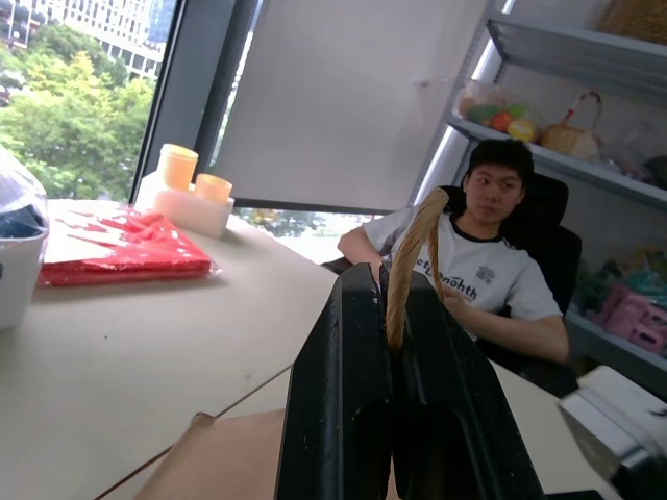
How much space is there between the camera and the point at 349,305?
2.84 inches

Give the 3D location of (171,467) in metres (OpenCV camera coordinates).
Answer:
(-0.105, 0.141, 0.266)

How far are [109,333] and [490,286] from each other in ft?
3.132

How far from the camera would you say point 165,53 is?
101.4 cm

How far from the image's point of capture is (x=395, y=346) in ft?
0.217

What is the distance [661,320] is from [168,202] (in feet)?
4.873

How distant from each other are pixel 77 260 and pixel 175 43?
803mm

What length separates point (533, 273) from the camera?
1.116 meters

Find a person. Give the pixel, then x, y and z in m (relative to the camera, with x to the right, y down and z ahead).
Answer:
(489, 255), at (0.434, 0.011, 1.134)

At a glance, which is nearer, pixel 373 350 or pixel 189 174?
pixel 373 350

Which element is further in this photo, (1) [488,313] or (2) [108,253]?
(1) [488,313]

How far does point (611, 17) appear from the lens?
4.376 feet

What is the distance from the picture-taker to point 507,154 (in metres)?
1.061

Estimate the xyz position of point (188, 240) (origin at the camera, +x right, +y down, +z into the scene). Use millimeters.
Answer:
(-207, -17, 588)

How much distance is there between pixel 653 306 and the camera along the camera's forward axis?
51.09 inches

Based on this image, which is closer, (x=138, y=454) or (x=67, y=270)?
(x=138, y=454)

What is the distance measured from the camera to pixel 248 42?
0.976m

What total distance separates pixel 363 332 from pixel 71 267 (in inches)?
17.22
